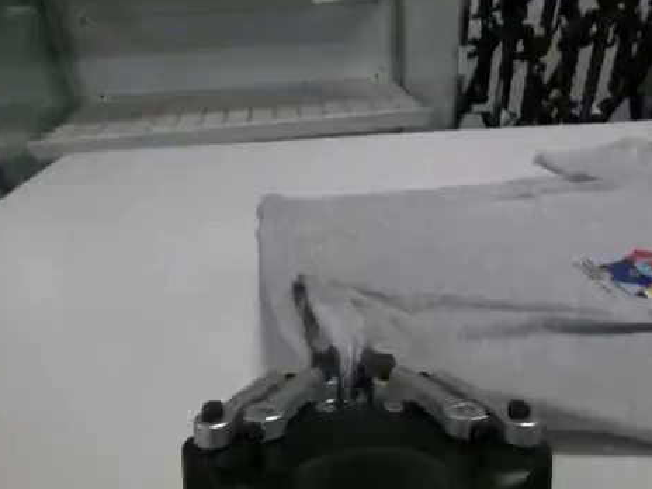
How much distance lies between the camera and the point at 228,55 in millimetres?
1304

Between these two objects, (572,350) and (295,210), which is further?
(295,210)

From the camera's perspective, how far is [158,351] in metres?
0.313

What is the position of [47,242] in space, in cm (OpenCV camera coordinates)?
(-27.6, -0.2, 45.4)

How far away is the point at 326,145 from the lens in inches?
26.97

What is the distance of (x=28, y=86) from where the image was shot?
3.486 feet

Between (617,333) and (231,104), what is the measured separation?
1090 mm

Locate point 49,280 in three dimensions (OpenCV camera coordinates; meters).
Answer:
(-0.236, 0.031, 0.393)

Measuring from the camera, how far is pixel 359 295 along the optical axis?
1.100ft

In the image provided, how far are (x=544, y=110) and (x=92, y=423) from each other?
1.248m

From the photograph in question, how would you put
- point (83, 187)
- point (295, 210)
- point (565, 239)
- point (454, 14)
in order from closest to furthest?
1. point (565, 239)
2. point (295, 210)
3. point (83, 187)
4. point (454, 14)

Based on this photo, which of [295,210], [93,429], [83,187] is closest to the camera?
[93,429]

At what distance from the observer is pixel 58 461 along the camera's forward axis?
0.241 m

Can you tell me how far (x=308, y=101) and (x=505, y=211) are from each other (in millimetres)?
839

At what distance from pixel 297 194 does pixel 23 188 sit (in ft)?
1.158

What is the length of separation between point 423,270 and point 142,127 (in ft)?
2.957

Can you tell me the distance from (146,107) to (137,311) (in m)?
1.011

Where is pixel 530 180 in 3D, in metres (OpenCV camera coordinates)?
(0.231, -0.072, 0.524)

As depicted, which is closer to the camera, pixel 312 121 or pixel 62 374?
pixel 62 374

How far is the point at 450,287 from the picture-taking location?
34.6 cm

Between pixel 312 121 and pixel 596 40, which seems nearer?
pixel 312 121

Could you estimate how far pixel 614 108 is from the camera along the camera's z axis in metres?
1.355

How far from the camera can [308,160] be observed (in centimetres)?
62.9
